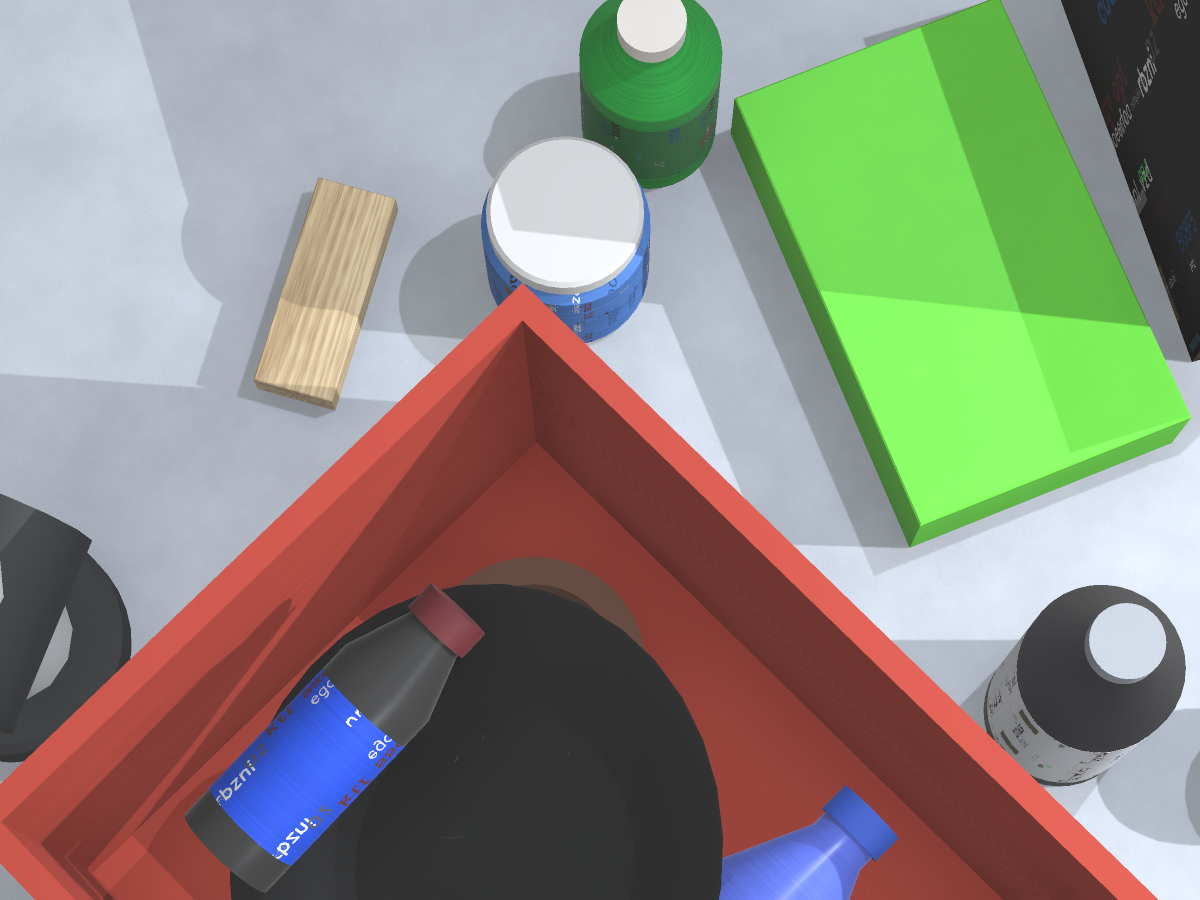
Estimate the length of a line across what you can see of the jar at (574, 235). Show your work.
Physical size ≈ 8.0 cm
Edge pixels: (486, 197), (648, 267)
Apparent size = √((648 − 486)² + (267 − 197)²) = 176 px
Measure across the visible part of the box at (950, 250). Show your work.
Physical size ≈ 21.8 cm
Edge pixels: (863, 49), (1053, 489)
Apparent size = √((1053 − 863)² + (489 − 49)²) = 479 px
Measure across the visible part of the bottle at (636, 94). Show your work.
Physical size ≈ 6.1 cm
Edge pixels: (580, 94), (718, 94)
Apparent size = 718 − 580 = 138 px
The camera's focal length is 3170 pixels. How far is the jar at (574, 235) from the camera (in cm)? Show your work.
Depth = focal length × physical size ÷ apparent size = 3170 × 8.0 ÷ 176 = 144.1 cm
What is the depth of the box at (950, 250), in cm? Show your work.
Depth = focal length × physical size ÷ apparent size = 3170 × 21.8 ÷ 479 = 144.3 cm
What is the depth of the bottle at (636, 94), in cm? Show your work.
Depth = focal length × physical size ÷ apparent size = 3170 × 6.1 ÷ 138 = 140.1 cm
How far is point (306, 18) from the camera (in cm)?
150.8
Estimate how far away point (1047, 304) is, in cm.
142.1
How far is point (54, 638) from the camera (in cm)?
137.1
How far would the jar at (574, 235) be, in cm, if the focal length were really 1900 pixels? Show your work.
Depth = focal length × physical size ÷ apparent size = 1900 × 8.0 ÷ 176 = 86.4 cm
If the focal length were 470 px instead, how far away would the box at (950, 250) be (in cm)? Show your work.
Depth = focal length × physical size ÷ apparent size = 470 × 21.8 ÷ 479 = 21.4 cm
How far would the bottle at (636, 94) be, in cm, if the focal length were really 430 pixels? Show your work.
Depth = focal length × physical size ÷ apparent size = 430 × 6.1 ÷ 138 = 19.0 cm
